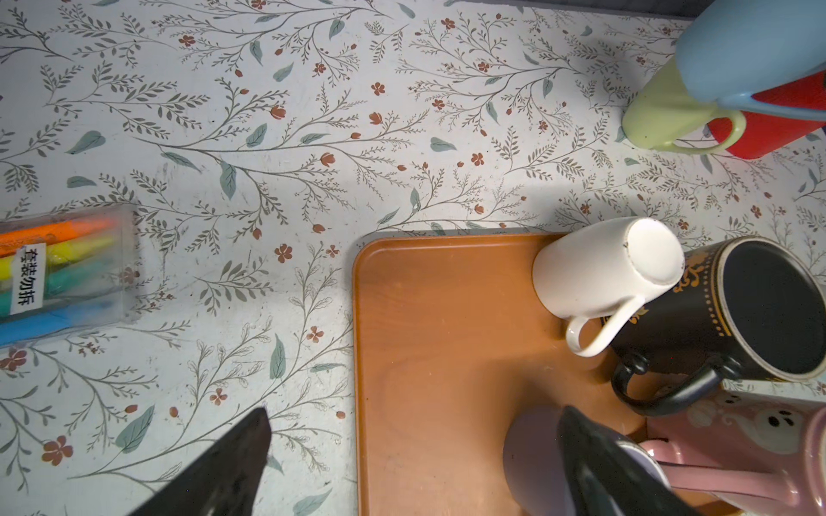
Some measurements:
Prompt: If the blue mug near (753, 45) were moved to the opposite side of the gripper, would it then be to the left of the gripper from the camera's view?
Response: yes

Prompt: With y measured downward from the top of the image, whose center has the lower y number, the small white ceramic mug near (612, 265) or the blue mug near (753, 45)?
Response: the blue mug

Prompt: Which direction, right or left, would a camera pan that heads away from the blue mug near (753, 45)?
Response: left

